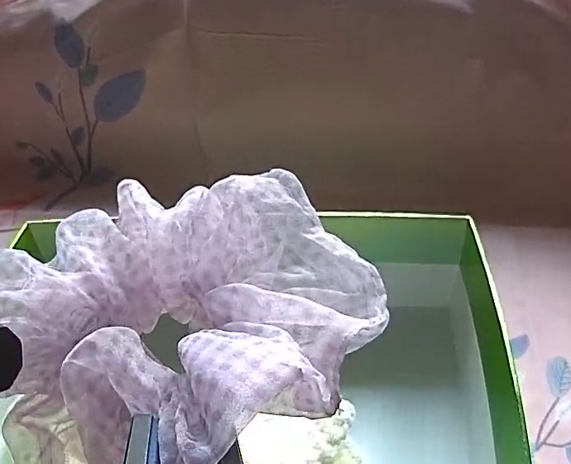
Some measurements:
1. The spot at x=309, y=327 — depth?
approximately 121 mm
2. How far off is the spot at x=309, y=327 from the spot at x=559, y=189?
approximately 365 mm
3. When you look at this photo, can you tell me which of the two, the spot at x=351, y=12 or the spot at x=298, y=459, is positioned farther away from the camera that took it?
the spot at x=351, y=12
4. What's the depth of the spot at x=187, y=136 in this frame?
approximately 444 mm
5. Estimate the camera's range to the spot at x=436, y=395.
approximately 266 mm
6. Distance of the spot at x=187, y=136 relative to the spot at x=351, y=12?
approximately 180 mm
